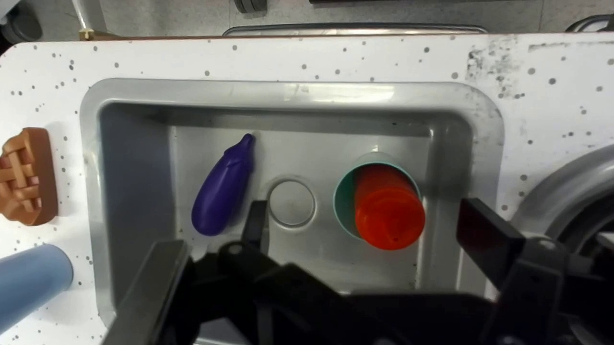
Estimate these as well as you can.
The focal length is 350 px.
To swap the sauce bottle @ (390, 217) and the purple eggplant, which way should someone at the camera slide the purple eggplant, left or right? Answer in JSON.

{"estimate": "right"}

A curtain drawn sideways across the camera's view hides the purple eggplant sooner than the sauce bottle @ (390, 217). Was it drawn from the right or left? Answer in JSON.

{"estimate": "left"}

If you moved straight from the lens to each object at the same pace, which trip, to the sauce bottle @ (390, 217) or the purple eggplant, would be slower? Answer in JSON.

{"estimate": "the purple eggplant"}

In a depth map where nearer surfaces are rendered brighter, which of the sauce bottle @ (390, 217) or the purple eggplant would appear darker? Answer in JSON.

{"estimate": "the purple eggplant"}

